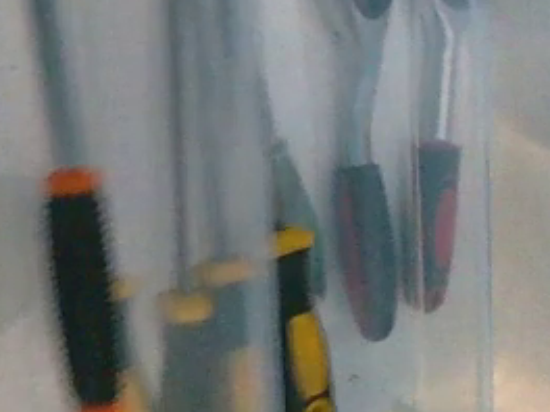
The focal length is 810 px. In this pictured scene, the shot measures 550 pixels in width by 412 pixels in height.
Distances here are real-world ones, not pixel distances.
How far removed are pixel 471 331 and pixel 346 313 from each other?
66 millimetres

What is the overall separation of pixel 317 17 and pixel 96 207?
6.90 inches

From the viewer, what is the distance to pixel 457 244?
1.158 ft

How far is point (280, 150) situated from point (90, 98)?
7.3cm

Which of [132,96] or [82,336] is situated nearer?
[82,336]

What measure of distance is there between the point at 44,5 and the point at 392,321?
176mm

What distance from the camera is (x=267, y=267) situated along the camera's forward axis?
212 millimetres

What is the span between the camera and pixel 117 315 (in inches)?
6.21

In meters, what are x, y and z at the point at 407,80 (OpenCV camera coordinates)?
(0.051, -0.050, 0.329)

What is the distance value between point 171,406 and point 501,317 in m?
0.20

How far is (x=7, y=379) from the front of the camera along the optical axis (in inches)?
10.51

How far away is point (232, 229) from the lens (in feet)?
0.69

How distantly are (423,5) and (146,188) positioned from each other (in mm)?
135

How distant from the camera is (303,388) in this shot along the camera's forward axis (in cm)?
21.9

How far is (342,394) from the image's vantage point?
335 millimetres

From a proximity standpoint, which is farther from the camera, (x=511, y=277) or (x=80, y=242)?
(x=511, y=277)

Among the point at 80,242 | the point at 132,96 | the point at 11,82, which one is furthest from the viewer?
the point at 132,96

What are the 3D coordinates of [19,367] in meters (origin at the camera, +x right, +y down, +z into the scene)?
(-0.086, 0.055, 0.269)

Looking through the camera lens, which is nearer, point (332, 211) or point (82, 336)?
point (82, 336)

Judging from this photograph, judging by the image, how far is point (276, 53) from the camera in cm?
29.8

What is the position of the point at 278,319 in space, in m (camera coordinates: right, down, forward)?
(0.000, 0.029, 0.214)

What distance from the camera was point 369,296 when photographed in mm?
315

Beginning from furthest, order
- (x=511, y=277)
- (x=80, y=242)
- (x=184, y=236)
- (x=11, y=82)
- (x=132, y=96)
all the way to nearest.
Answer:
(x=511, y=277)
(x=132, y=96)
(x=11, y=82)
(x=184, y=236)
(x=80, y=242)
